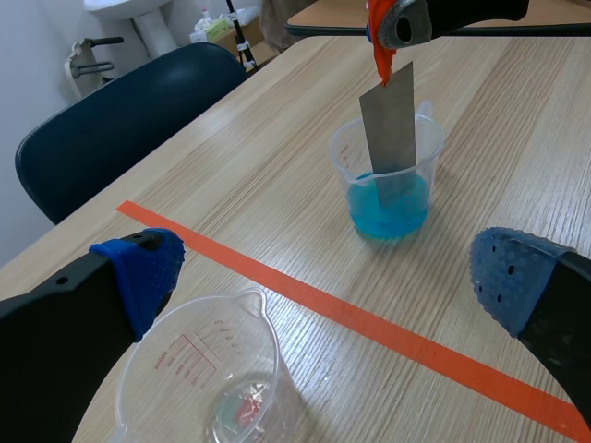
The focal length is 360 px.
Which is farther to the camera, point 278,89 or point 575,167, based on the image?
point 278,89

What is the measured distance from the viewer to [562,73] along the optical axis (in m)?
0.456

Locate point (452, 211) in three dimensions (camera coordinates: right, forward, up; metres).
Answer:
(0.146, 0.341, 0.016)

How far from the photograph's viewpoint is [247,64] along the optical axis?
1.884 metres

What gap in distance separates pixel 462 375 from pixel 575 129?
308 millimetres

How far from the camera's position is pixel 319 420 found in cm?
24.2

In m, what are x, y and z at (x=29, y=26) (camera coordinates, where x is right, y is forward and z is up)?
(-1.278, 1.709, 0.964)

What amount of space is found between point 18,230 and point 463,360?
1391 mm

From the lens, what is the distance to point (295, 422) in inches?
9.58

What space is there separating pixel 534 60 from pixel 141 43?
2369 mm

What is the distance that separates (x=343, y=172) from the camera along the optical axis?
294 mm

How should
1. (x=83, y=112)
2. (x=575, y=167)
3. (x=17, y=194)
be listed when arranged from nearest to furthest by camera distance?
1. (x=575, y=167)
2. (x=83, y=112)
3. (x=17, y=194)

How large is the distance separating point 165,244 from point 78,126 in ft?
1.904

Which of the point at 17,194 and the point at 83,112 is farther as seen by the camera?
the point at 17,194

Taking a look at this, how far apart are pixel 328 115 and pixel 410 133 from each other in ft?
0.784

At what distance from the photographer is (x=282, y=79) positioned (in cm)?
63.4

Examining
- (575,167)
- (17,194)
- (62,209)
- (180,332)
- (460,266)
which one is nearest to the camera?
(180,332)

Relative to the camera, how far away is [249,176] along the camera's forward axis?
454 millimetres

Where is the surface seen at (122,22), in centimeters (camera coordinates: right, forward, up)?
(-104.4, 213.0, 122.7)

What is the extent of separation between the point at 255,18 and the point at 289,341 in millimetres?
2136

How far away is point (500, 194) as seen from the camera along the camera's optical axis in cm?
34.3

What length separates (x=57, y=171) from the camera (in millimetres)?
533

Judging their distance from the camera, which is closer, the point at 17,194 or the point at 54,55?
the point at 17,194
